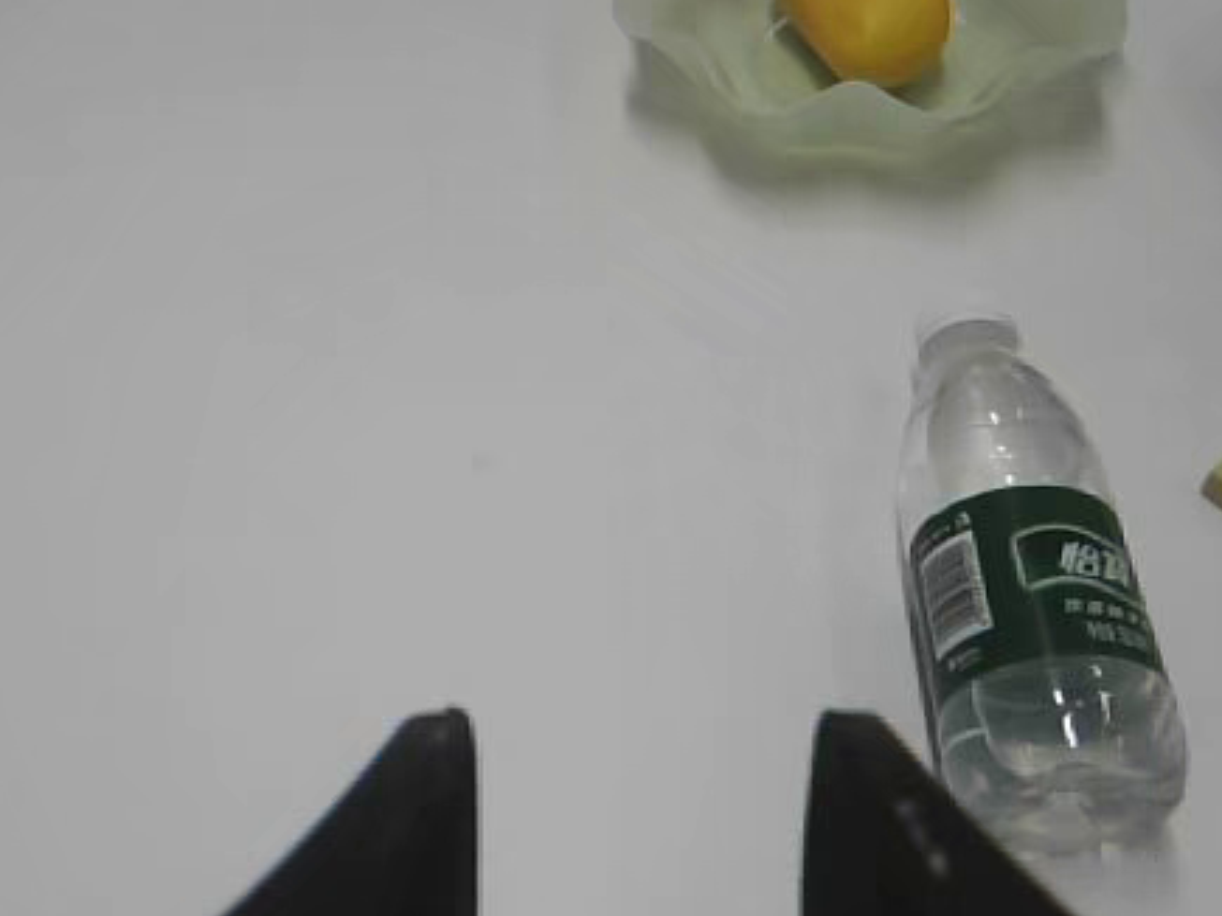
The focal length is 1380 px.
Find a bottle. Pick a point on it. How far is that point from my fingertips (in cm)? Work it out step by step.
Where the fingertips would meet: pixel (638, 852), depth: about 12.0 cm
Bottle: pixel (1052, 717), depth: about 34.2 cm
Forward = object depth - fingertip depth = 34.2 - 12.0 = 22.2 cm
Right of the fingertips: about 10.7 cm
Down from the fingertips: about 3.2 cm
Distance = sqrt(forward^2 + right^2 + down^2) = sqrt(22.2^2 + 10.7^2 + 3.2^2) = 24.9 cm
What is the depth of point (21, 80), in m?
0.601
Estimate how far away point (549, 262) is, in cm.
52.3
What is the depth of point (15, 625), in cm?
41.9
